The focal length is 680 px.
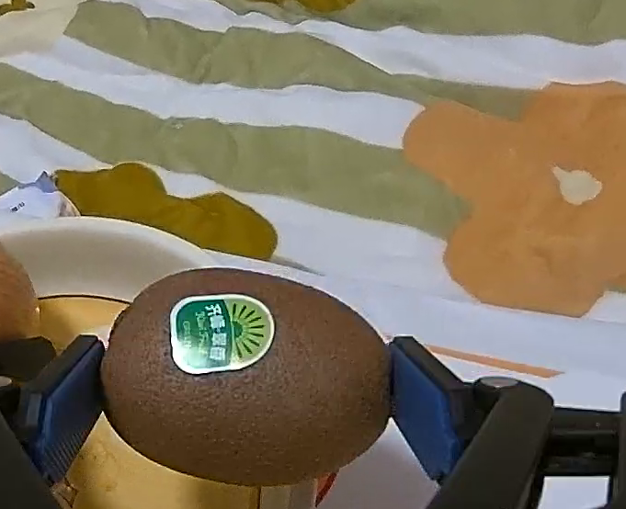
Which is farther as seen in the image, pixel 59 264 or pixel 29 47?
pixel 29 47

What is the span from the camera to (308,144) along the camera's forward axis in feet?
1.875

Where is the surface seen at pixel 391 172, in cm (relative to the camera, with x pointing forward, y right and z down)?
(53.3, 6.2, -6.4)

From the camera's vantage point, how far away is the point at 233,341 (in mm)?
124

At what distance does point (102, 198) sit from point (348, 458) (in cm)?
49.9

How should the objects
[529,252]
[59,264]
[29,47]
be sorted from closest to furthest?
[59,264]
[529,252]
[29,47]

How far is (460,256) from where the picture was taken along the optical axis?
1.590 feet

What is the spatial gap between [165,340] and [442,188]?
1.378 ft

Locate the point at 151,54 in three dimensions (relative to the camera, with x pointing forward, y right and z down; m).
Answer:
(0.694, -0.171, -0.212)

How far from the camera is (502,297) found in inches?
18.16

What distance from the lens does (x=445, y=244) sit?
0.493 m

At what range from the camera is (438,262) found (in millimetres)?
487

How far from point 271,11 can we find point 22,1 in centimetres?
35.0

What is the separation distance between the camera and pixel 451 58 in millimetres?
615

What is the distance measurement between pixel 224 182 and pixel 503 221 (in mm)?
234

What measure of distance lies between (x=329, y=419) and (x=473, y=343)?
14.0 cm

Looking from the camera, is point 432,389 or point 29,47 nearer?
point 432,389

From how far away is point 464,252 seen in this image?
0.487 meters

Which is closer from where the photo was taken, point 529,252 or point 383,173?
point 529,252

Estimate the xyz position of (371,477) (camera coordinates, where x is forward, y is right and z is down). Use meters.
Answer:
(0.213, 0.020, 0.072)

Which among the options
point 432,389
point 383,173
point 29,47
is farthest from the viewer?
point 29,47

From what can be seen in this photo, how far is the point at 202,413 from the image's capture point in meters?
0.120
